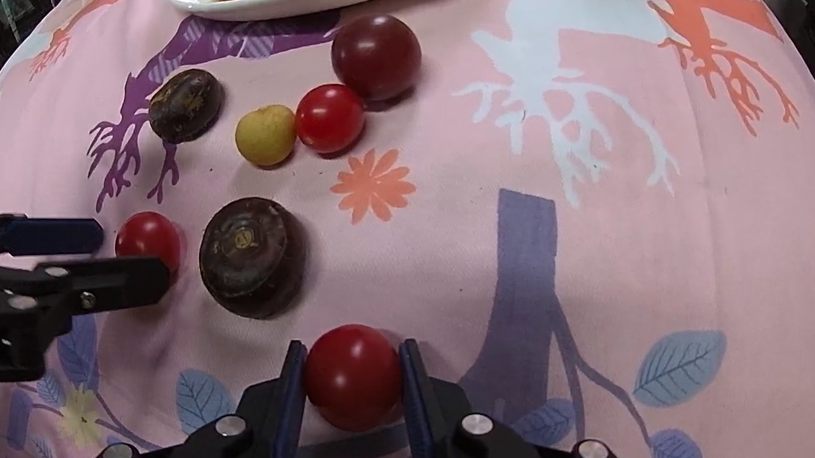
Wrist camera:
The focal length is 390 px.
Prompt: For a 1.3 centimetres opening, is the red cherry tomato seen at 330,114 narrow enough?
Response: no

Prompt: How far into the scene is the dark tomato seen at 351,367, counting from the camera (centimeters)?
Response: 10.5 centimetres

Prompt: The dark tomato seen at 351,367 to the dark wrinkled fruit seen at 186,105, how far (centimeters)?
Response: 14.7 centimetres

